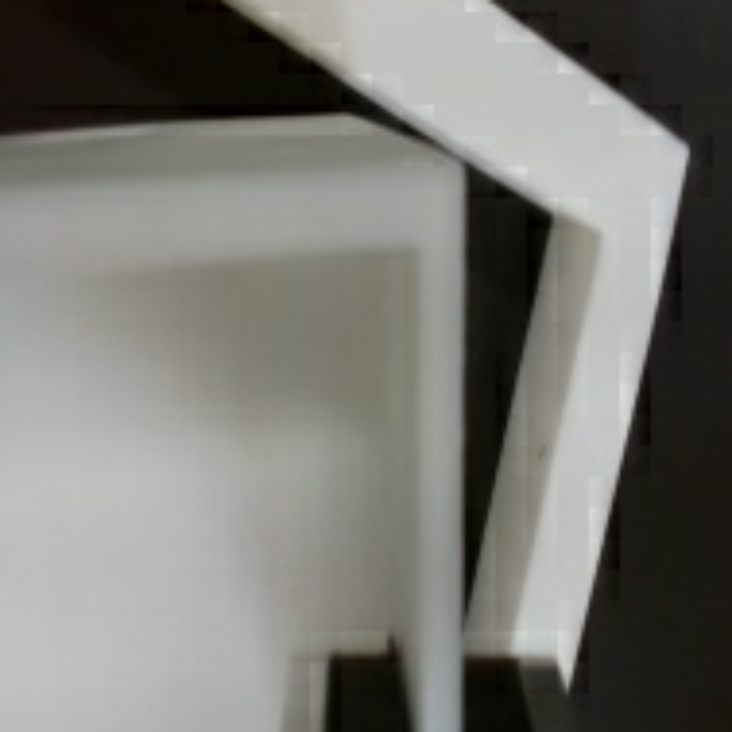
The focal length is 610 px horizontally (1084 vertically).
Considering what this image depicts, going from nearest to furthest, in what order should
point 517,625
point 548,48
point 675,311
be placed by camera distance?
point 548,48, point 517,625, point 675,311

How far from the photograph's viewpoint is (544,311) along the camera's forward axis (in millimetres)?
186

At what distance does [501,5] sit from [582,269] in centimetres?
4.9

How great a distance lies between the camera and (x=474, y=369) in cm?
19.2

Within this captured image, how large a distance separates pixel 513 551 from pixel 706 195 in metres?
0.092

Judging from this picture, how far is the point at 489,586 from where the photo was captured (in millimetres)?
194

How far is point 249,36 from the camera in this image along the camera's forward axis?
0.553 ft

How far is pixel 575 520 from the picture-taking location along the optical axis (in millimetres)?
173

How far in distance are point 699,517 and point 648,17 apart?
0.098 metres

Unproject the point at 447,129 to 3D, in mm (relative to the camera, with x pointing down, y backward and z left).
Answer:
(-33, -154, -20)

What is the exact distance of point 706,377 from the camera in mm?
206

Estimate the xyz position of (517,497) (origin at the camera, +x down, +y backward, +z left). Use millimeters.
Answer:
(23, -186, -46)

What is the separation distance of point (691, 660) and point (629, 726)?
0.087 feet

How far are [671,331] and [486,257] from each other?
0.067 m

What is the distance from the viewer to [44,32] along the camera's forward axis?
0.160 m

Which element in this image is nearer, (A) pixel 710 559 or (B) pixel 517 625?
(B) pixel 517 625

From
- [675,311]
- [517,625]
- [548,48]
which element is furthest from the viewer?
[675,311]

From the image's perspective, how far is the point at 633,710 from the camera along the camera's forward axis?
0.715 ft

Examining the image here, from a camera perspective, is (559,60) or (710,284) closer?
(559,60)

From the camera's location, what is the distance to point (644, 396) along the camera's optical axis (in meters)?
0.203

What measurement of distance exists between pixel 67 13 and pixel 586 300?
143 mm

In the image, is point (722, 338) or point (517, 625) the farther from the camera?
point (722, 338)

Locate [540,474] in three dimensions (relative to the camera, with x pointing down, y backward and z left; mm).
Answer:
(18, -175, -50)
